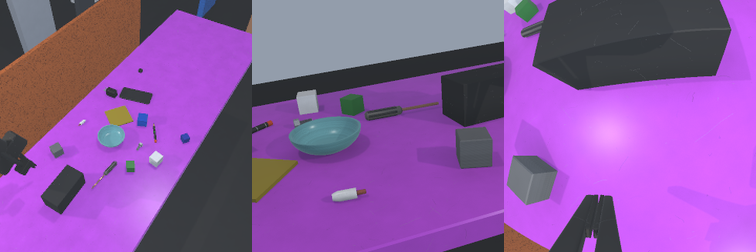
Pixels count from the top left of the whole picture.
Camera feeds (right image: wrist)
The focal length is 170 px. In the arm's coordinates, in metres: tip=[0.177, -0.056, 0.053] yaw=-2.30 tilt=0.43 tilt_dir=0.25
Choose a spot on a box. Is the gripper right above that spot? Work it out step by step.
Box: pixel (633, 34)
Where the gripper would land: (635, 178)
Gap right in the image ~ 0.019 m
Gap up in the image ~ 0.092 m
Image right, in the arm's axes = (cos(yaw), sin(yaw)) = (cos(-2.30), sin(-2.30)) = (-0.666, -0.746)
Image up, in the arm's axes = (-sin(yaw), cos(yaw)) = (0.746, -0.666)
Move = gap right * image right + gap up * image up = 0.019 * (-0.666, -0.746) + 0.092 * (0.746, -0.666) = (0.056, -0.075) m
Target = tip + move = (0.177, -0.056) + (0.056, -0.075) = (0.233, -0.131) m
Distance to move = sqrt(0.056**2 + (-0.075)**2) = 0.094 m
Lined up (within 0.02 m)? 0.094 >= 0.02, so no
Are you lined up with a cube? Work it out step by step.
Cube: pixel (531, 179)
Where the gripper would land: (635, 178)
Gap right in the image ~ -0.090 m
Gap up in the image ~ -0.006 m
Image right, in the arm's axes = (cos(yaw), sin(yaw)) = (cos(-2.30), sin(-2.30)) = (-0.666, -0.746)
Image up, in the arm's axes = (-sin(yaw), cos(yaw)) = (0.746, -0.666)
Move = gap right * image right + gap up * image up = -0.090 * (-0.666, -0.746) + (-0.006) * (0.746, -0.666) = (0.055, 0.071) m
Target = tip + move = (0.177, -0.056) + (0.055, 0.071) = (0.232, 0.015) m
Distance to move = sqrt(0.055**2 + 0.071**2) = 0.090 m
Lined up (within 0.02 m)? 0.090 >= 0.02, so no
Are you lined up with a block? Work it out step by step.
Block: pixel (526, 9)
Where the gripper would land: (635, 178)
Gap right in the image ~ -0.186 m
Gap up in the image ~ 0.258 m
Image right, in the arm's axes = (cos(yaw), sin(yaw)) = (cos(-2.30), sin(-2.30)) = (-0.666, -0.746)
Image up, in the arm's axes = (-sin(yaw), cos(yaw)) = (0.746, -0.666)
Move = gap right * image right + gap up * image up = -0.186 * (-0.666, -0.746) + 0.258 * (0.746, -0.666) = (0.316, -0.033) m
Target = tip + move = (0.177, -0.056) + (0.316, -0.033) = (0.493, -0.089) m
Distance to move = sqrt(0.316**2 + (-0.033)**2) = 0.318 m
Lined up (within 0.02 m)? 0.318 >= 0.02, so no
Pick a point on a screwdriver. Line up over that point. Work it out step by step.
Screwdriver: pixel (532, 29)
Where the gripper would land: (635, 178)
Gap right in the image ~ -0.158 m
Gap up in the image ~ 0.201 m
Image right, in the arm's axes = (cos(yaw), sin(yaw)) = (cos(-2.30), sin(-2.30)) = (-0.666, -0.746)
Image up, in the arm's axes = (-sin(yaw), cos(yaw)) = (0.746, -0.666)
Move = gap right * image right + gap up * image up = -0.158 * (-0.666, -0.746) + 0.201 * (0.746, -0.666) = (0.255, -0.016) m
Target = tip + move = (0.177, -0.056) + (0.255, -0.016) = (0.432, -0.072) m
Distance to move = sqrt(0.255**2 + (-0.016)**2) = 0.256 m
Lined up to begin with (within 0.02 m)? 0.256 >= 0.02, so no
